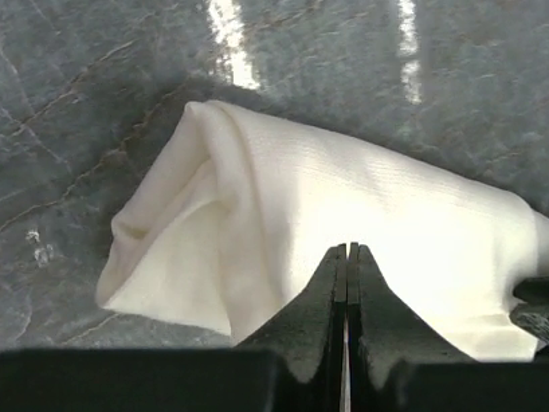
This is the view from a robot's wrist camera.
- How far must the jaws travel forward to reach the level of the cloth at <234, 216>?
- 2.3 cm
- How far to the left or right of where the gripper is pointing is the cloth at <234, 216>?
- left: 3.8 cm
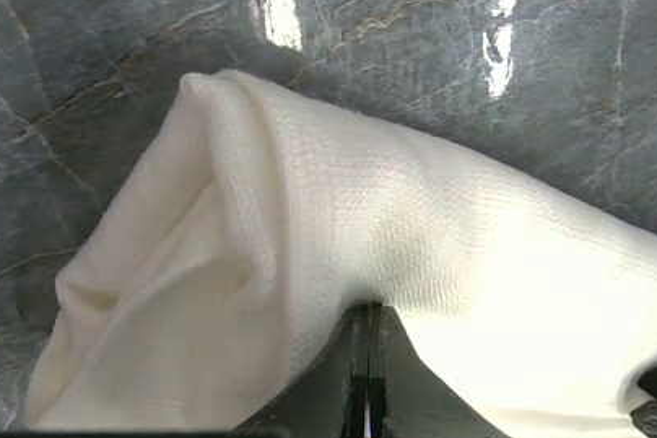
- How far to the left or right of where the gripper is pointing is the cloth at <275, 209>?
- left: 1.8 cm
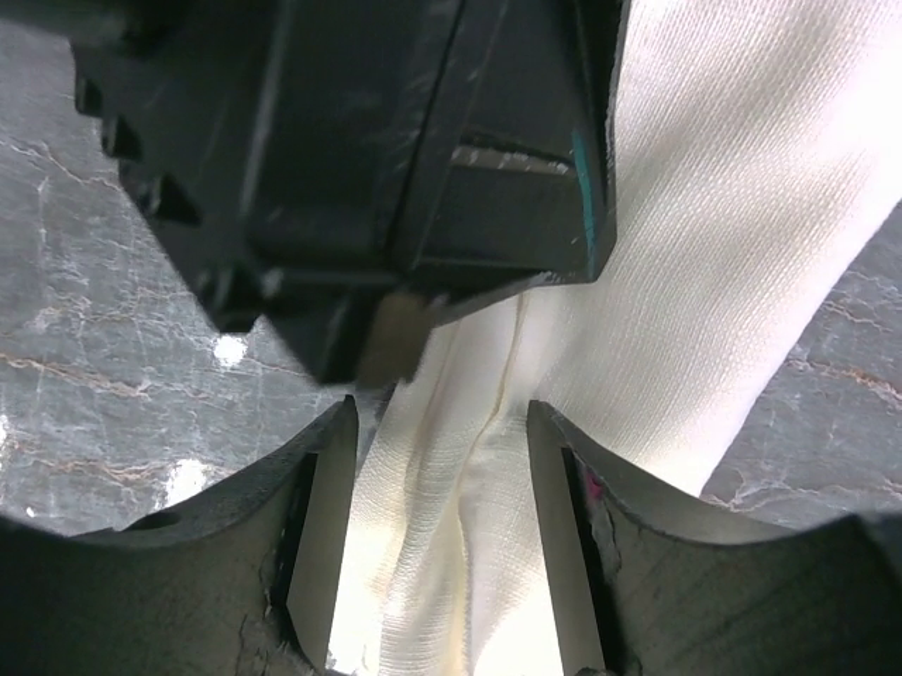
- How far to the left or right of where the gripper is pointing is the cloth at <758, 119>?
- right: 7.0 cm
